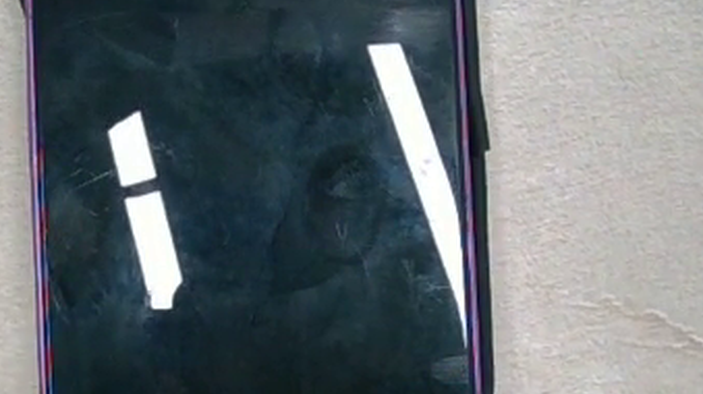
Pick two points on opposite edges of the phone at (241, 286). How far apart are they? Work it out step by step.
Actual size ≈ 7.0 cm
Edges: (39, 295), (476, 277)
Size in pixels = sqrt((476 - 39)^2 + (295 - 277)^2) = 437 px
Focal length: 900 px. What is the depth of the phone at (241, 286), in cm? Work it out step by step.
Distance from the camera = focal length * actual size / size in pixels = 900 * 7.0 / 437 = 14.4 cm
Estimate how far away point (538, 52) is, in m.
0.170
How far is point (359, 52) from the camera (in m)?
0.143
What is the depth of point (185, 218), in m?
0.141
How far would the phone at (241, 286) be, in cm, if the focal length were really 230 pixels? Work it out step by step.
Distance from the camera = focal length * actual size / size in pixels = 230 * 7.0 / 437 = 3.7 cm
